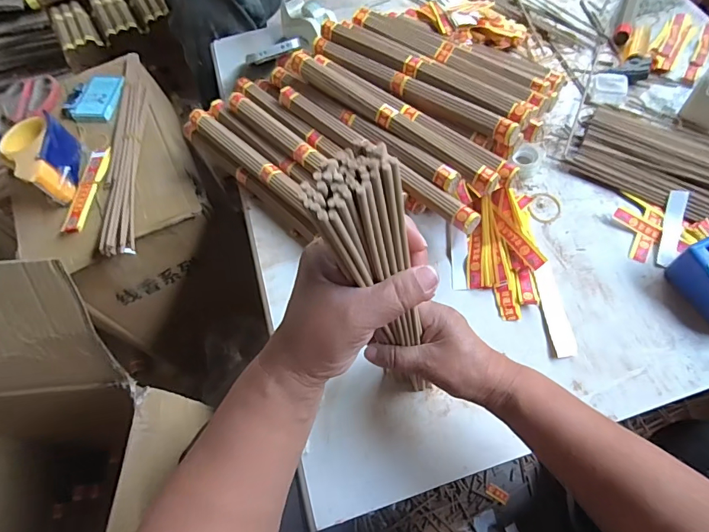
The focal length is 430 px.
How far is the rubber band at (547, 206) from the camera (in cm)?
55.6
